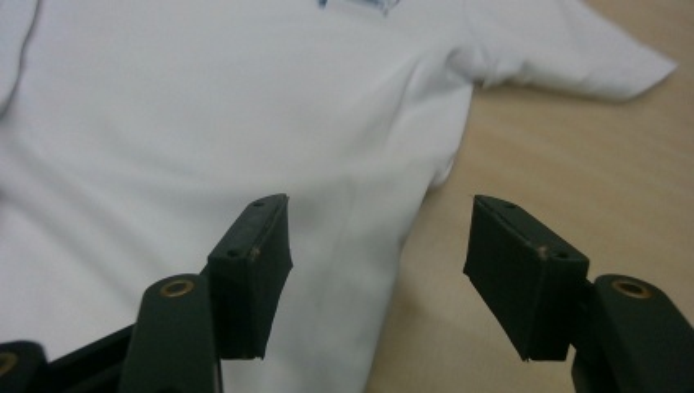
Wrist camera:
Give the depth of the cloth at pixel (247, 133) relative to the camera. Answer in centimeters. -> 15.9 cm
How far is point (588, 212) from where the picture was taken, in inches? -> 6.6 in
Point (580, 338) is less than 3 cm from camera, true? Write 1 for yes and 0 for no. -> 0
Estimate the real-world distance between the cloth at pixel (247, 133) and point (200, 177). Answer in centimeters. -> 2.9 cm
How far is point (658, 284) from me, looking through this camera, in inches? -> 6.2 in
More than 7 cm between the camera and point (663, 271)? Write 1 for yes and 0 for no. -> 1
